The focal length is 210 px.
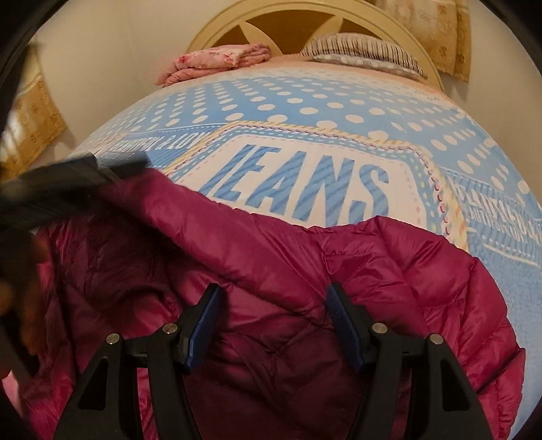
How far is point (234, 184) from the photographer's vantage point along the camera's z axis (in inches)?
7.45

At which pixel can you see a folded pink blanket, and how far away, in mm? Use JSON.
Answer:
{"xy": [216, 61], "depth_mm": 680}

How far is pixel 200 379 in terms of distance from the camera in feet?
0.252

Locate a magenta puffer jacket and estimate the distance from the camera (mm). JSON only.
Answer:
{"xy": [305, 257], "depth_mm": 113}

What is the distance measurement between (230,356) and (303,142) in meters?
0.222

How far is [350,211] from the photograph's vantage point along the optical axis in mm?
157

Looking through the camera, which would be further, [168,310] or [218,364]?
[168,310]

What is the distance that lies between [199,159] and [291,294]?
197 mm

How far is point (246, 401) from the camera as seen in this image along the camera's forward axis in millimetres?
73

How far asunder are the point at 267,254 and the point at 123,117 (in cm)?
82.0

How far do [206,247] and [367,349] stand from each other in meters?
0.088

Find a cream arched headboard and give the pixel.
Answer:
[288,13]

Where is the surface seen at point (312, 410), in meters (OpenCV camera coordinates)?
(0.017, 0.077, 0.065)

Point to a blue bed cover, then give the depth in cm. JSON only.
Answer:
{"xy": [305, 101], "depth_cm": 32.0}

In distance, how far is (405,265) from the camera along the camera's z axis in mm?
100

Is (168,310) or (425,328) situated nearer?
(425,328)

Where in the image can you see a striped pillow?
[362, 50]

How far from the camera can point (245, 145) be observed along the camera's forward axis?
0.232 meters

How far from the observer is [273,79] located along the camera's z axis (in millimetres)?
467

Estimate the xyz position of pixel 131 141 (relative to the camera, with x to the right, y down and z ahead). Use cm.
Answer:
(-29.1, -19.0, 32.5)

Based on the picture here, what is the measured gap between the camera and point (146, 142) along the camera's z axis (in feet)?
0.978

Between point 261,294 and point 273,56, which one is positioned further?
point 273,56
